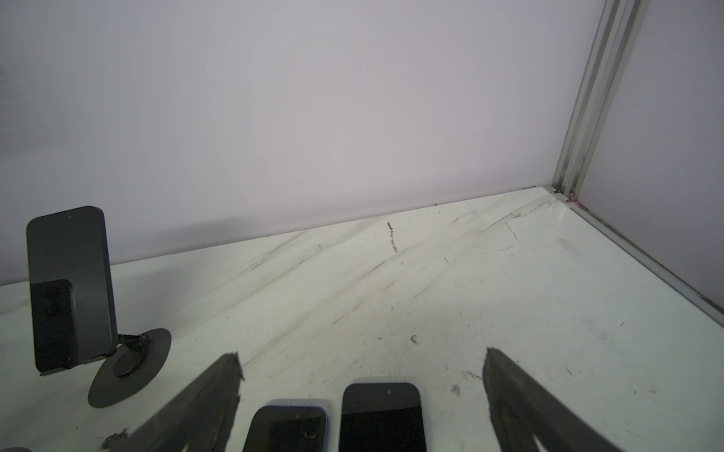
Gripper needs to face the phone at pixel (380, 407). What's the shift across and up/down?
Right: 0.022 m and down: 0.150 m.

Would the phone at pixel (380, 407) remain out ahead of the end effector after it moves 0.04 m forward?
Yep.

